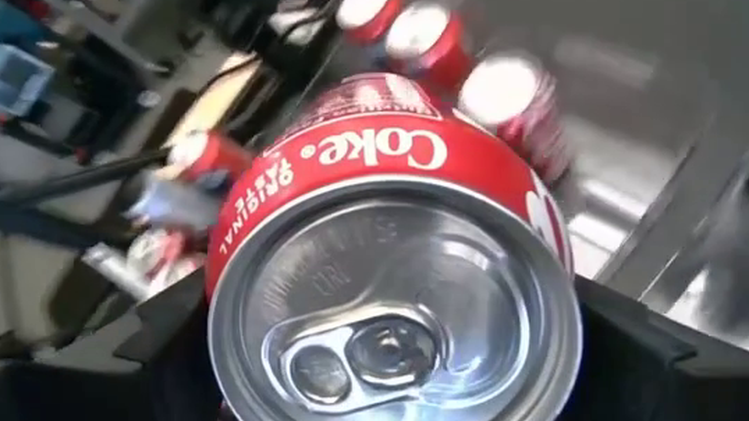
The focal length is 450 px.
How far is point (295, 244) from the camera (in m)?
0.069
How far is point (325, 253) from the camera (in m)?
0.069
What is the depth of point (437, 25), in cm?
39.4
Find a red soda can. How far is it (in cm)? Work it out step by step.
Pixel: (210, 162)
Opposite edges: (200, 184), (219, 135)
Size in pixels = √((219 - 200)² + (184 - 135)²) = 53 px
Physical size ≈ 6.4 cm
Distance from the camera = focal length × physical size / size in pixels = 450 × 6.4 / 53 = 54.3 cm
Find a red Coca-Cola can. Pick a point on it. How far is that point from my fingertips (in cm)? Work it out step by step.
Where the fingertips would meet: at (376, 264), depth ≈ 10.9 cm
Red Coca-Cola can: at (507, 94), depth ≈ 32.8 cm
Ahead = object depth - fingertip depth = 32.8 - 10.9 = 21.9 cm
Right of the fingertips ≈ 11.7 cm
Down from the fingertips ≈ -8.7 cm
Distance = √(ahead² + right² + down²) = √(21.9² + 11.7² + (-8.7)²) = 26.3 cm
